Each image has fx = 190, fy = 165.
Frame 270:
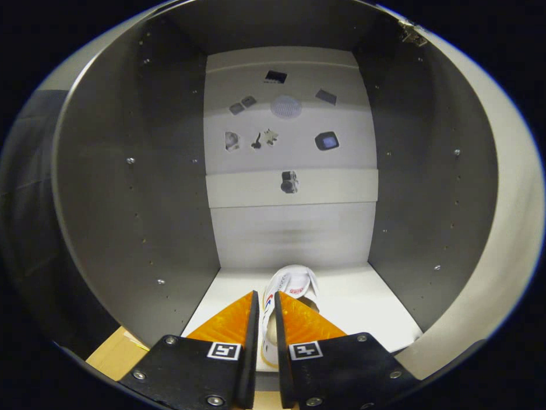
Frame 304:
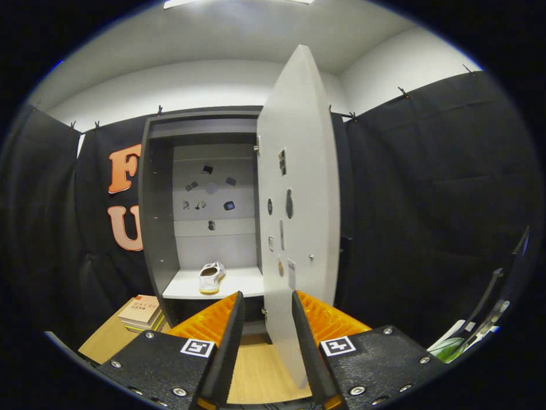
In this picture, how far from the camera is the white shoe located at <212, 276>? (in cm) 51.6 cm
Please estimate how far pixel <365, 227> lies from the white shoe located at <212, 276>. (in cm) 96.1 cm
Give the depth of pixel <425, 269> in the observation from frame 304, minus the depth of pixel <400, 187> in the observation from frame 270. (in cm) 40.7 cm
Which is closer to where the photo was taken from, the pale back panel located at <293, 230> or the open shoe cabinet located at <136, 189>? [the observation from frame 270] the open shoe cabinet
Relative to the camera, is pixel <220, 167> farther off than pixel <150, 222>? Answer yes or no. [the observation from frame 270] yes
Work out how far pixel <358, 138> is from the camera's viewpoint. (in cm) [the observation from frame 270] 32.8 cm
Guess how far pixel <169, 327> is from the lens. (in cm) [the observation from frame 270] 17.1 cm
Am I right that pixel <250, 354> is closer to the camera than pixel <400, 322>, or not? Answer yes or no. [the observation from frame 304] yes
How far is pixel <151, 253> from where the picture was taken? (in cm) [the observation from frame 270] 18.3 cm
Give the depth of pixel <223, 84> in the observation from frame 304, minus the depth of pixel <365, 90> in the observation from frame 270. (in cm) 72.1 cm
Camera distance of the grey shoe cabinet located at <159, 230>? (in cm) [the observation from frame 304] 54.1 cm
